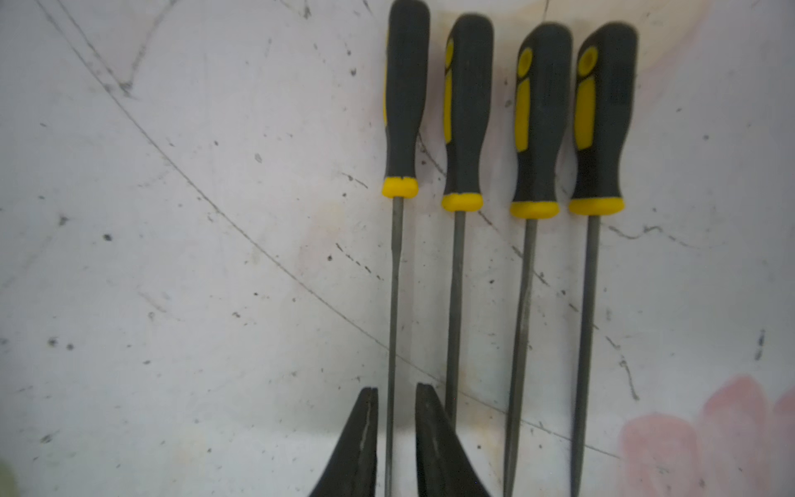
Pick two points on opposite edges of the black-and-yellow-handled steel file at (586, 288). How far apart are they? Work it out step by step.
True size ≈ 16.0 cm
Opposite edges: (571, 468), (609, 23)
Apparent size = √((609 - 571)² + (468 - 23)²) = 447 px
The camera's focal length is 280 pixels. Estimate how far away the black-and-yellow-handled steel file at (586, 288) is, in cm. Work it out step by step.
Distance = focal length × true size / apparent size = 280 × 16.0 / 447 = 10.0 cm
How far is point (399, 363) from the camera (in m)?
0.112
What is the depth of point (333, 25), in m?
0.107
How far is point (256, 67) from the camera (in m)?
0.106
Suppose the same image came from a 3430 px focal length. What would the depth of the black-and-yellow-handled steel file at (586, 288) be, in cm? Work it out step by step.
Distance = focal length × true size / apparent size = 3430 × 16.0 / 447 = 122.8 cm
